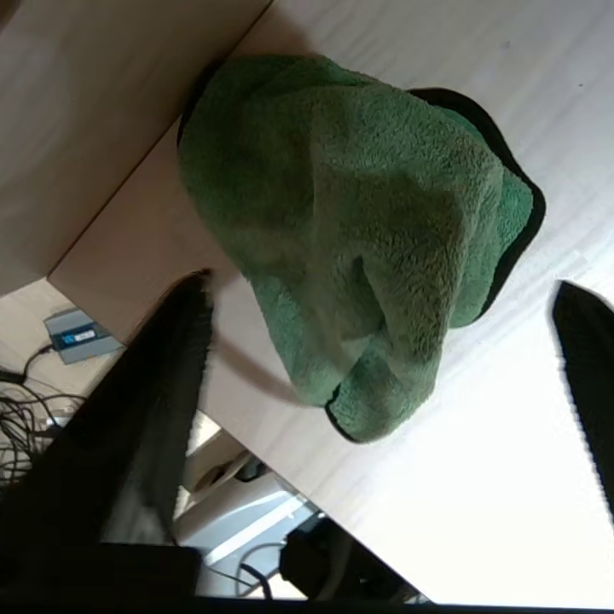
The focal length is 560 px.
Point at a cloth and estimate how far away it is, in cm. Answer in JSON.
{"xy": [358, 222], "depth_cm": 17.8}
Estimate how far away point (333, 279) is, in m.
0.195
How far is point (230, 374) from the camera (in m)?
0.305
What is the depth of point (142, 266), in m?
0.287
